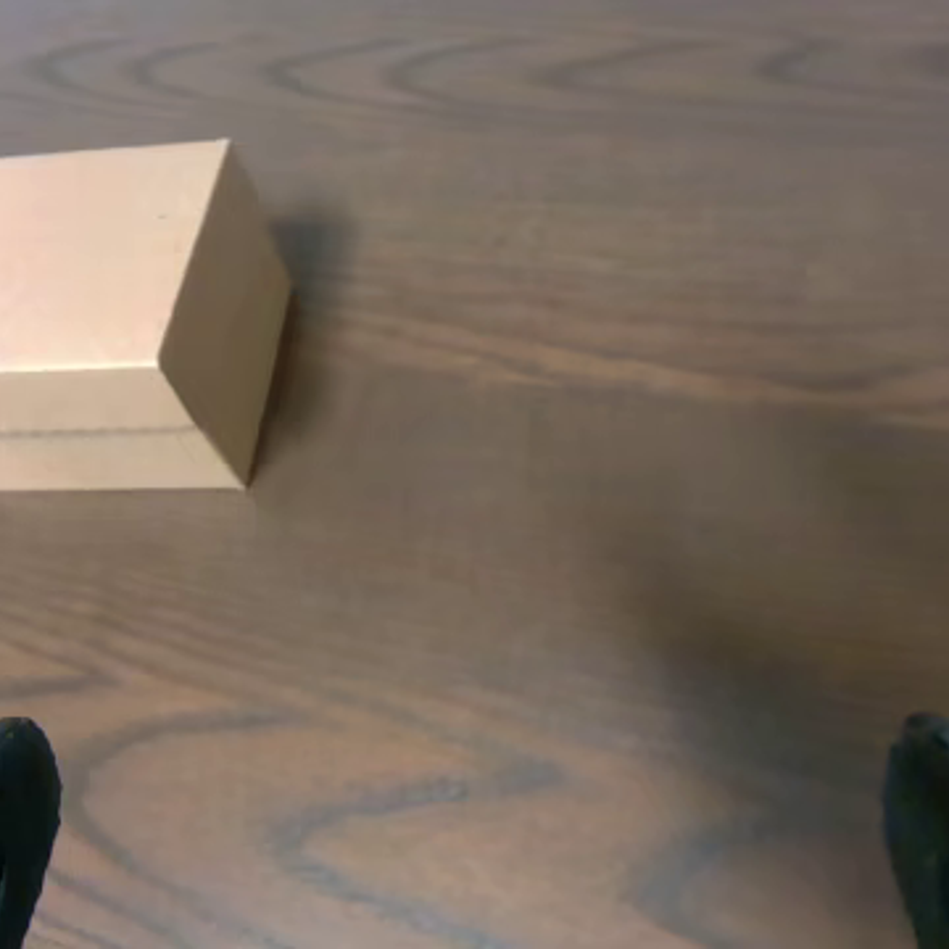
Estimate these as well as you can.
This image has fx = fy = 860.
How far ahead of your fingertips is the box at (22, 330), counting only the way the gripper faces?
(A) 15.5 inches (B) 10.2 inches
B
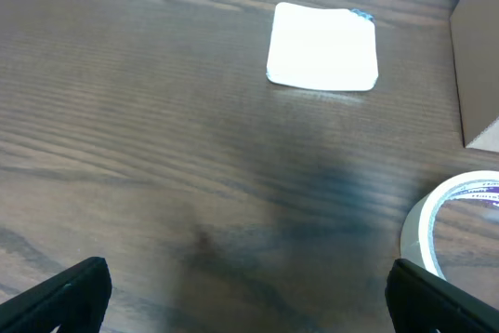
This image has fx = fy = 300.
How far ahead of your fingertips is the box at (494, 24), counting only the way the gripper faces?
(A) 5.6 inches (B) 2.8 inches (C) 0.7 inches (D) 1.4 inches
A
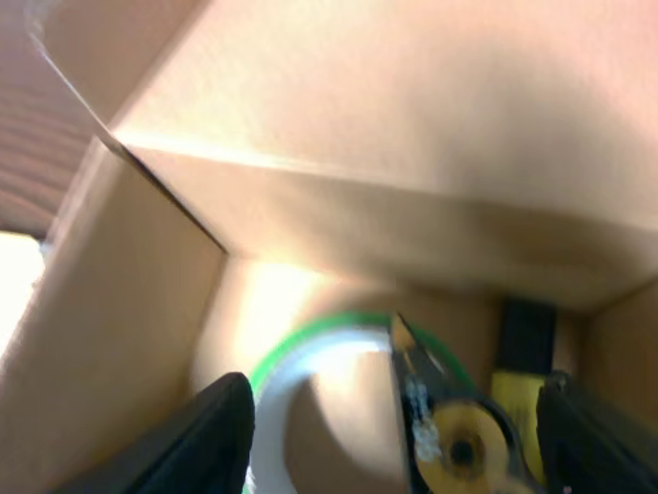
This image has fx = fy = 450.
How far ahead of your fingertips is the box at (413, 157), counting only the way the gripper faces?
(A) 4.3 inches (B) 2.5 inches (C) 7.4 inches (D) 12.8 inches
B
